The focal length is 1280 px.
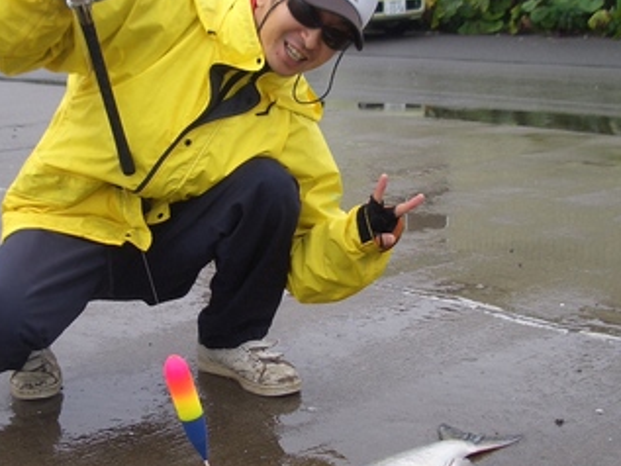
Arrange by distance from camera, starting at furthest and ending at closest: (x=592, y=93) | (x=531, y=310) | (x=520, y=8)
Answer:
(x=520, y=8)
(x=592, y=93)
(x=531, y=310)

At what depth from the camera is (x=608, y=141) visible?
8.01m

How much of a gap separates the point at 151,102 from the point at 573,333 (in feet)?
5.47

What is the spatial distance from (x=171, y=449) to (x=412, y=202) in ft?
3.07

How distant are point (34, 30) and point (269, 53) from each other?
0.65 m

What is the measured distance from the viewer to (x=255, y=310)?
394cm

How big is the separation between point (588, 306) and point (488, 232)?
114cm

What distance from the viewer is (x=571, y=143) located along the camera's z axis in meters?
7.96

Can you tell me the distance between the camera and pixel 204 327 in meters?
4.02

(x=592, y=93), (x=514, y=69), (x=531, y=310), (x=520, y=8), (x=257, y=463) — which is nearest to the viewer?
(x=257, y=463)

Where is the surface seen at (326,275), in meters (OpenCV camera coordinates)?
(0.05, 0.12, 3.77)

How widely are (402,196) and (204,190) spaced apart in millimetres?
2874

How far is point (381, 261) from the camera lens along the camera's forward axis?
145 inches

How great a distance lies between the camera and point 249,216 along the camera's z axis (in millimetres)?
3686

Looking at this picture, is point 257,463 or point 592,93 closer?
point 257,463

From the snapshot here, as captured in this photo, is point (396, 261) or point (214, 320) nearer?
point (214, 320)

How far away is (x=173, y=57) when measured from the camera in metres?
3.55

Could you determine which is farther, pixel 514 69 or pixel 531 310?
pixel 514 69

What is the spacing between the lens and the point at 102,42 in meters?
3.45

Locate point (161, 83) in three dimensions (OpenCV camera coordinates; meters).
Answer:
(-0.41, -0.41, 3.53)

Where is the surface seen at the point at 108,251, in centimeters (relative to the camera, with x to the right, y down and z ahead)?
(-59, 5, 373)

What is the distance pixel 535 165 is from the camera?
23.7ft

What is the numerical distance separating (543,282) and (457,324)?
585mm
